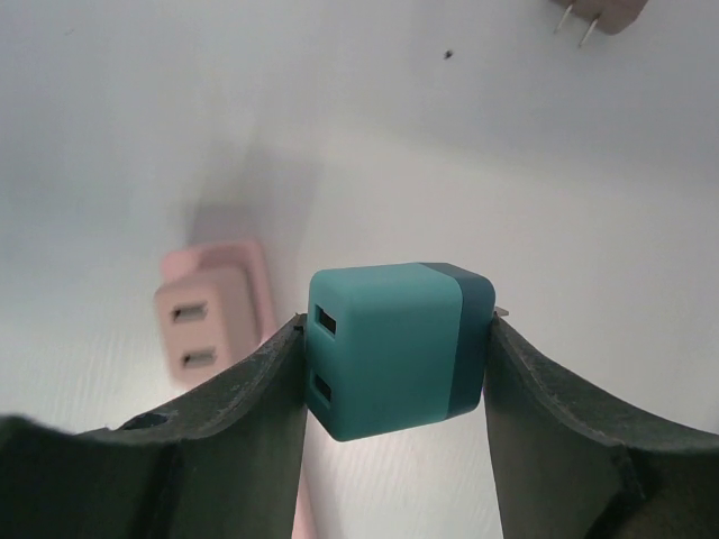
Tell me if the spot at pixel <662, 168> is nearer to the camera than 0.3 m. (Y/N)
Y
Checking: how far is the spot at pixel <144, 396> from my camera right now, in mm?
Depth: 278 mm.
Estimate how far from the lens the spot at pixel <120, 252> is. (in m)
I'd say 0.264 m.
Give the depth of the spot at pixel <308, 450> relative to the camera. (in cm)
About 27.4 cm from the camera.
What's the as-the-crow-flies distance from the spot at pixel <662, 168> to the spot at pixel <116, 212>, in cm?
Approximately 27.9 cm.
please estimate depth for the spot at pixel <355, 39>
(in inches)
Close to 9.2 in.
